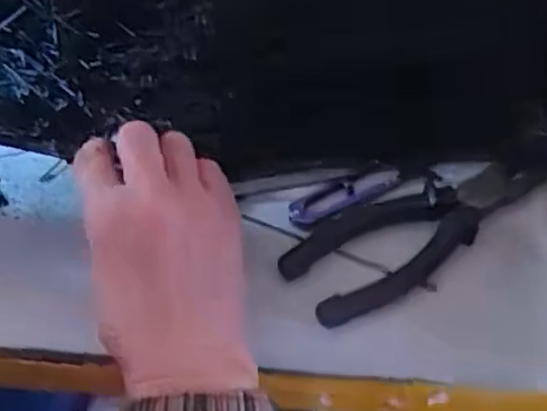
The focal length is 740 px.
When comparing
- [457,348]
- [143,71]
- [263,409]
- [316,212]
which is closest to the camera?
[263,409]

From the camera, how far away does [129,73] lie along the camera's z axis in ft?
1.525

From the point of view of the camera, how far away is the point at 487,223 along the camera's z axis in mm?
406

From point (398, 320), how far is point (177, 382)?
0.119 meters

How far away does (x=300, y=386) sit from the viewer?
0.368 m

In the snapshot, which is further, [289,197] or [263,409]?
[289,197]

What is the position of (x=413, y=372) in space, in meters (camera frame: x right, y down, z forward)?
(0.067, 0.080, 0.358)

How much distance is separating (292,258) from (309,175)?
6.2cm

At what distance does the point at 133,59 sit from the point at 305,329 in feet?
0.693

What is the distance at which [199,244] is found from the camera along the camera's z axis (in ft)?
1.045

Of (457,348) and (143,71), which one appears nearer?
(457,348)

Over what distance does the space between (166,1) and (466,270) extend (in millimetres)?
252

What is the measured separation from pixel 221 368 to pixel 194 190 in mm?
84

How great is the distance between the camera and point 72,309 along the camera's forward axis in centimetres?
39.8

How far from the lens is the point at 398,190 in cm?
42.3

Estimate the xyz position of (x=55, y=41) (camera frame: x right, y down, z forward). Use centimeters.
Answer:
(-14.7, -11.1, 49.9)

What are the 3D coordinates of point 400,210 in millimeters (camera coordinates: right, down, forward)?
(70, 3, 410)

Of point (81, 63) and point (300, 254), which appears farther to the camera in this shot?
point (81, 63)

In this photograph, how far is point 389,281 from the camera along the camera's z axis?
0.381 metres

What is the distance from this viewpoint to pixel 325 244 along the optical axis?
40.3 centimetres

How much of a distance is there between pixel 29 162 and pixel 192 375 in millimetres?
207

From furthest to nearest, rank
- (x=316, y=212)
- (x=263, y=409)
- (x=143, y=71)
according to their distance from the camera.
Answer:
(x=143, y=71)
(x=316, y=212)
(x=263, y=409)

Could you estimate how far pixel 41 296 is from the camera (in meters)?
0.405
